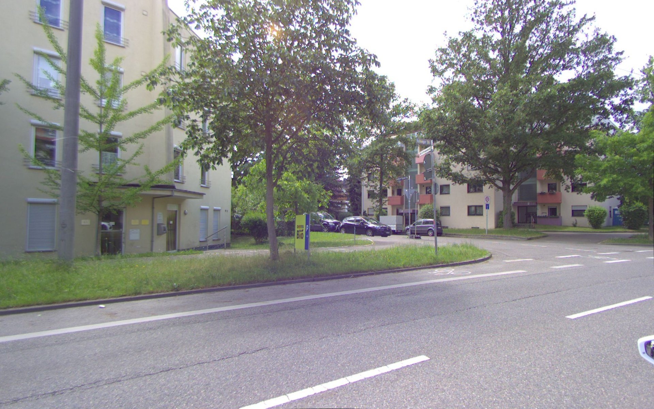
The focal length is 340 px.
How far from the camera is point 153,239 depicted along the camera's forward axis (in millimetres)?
16495

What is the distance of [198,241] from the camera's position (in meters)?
20.4

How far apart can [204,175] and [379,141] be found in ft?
60.3

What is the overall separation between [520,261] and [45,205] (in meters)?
18.7

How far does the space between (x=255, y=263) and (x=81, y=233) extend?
10513mm

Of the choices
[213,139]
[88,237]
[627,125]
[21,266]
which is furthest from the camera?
[627,125]

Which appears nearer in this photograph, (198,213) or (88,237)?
(88,237)

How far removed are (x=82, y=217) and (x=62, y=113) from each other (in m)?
8.30

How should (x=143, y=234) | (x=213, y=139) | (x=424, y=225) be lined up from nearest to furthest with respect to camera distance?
(x=213, y=139) → (x=143, y=234) → (x=424, y=225)

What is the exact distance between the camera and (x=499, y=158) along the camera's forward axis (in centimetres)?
3194

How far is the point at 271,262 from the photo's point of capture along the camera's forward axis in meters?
8.93

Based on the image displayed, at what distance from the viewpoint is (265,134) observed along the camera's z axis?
9.44 m

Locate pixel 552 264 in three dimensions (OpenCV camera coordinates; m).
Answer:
(7.09, 1.77, 10.66)

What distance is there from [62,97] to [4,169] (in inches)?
324

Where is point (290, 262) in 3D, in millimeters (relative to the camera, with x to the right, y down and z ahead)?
(-1073, 1455, 9130)

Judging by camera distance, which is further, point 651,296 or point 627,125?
point 627,125

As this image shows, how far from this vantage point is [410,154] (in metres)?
39.0

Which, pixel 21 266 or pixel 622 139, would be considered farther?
pixel 622 139

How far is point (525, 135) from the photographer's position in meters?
25.7

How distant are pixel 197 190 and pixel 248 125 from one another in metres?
13.8

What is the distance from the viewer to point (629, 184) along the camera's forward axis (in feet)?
65.1

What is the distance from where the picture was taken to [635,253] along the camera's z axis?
13.6 m

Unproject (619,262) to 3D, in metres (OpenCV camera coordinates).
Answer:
(9.68, 1.79, 11.20)
